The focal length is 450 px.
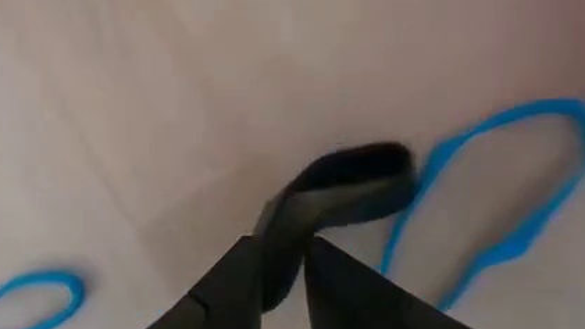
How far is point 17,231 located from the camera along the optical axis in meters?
0.14

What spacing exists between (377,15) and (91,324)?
5.00 inches

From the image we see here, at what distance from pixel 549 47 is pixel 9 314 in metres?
0.18

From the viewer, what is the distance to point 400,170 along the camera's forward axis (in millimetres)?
121

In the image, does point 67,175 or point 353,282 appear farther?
point 67,175

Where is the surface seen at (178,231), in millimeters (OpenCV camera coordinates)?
(-35, 20, 133)

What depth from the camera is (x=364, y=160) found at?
0.403ft

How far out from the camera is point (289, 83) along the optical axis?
12.7cm

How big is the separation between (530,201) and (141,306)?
116mm

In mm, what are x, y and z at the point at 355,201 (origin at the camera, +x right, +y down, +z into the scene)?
(16, 10, 118)

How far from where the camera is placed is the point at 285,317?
133mm

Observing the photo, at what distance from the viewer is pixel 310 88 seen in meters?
0.13

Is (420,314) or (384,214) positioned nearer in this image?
(420,314)

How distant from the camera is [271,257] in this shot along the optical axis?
0.12m

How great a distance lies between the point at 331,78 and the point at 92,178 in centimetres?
7.8

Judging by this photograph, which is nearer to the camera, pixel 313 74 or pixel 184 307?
pixel 184 307

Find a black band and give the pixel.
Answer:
[343,182]

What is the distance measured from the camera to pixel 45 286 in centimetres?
13.8
